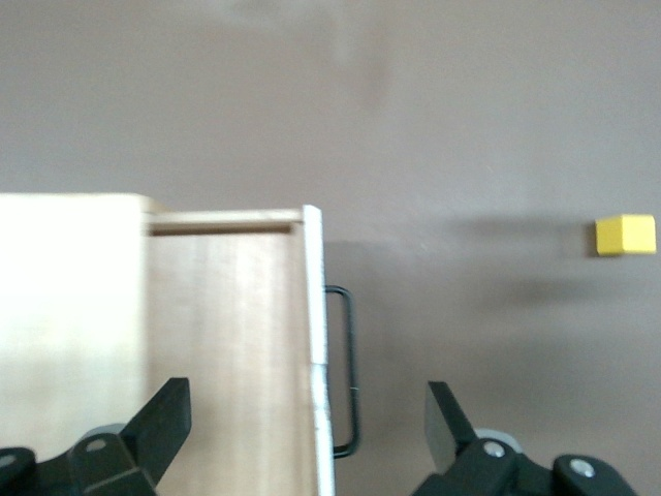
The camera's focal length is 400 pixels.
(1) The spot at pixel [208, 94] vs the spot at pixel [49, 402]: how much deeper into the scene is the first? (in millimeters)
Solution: 243 mm
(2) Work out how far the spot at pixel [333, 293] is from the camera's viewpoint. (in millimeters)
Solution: 539 mm
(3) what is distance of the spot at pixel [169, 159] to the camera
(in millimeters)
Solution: 527 mm
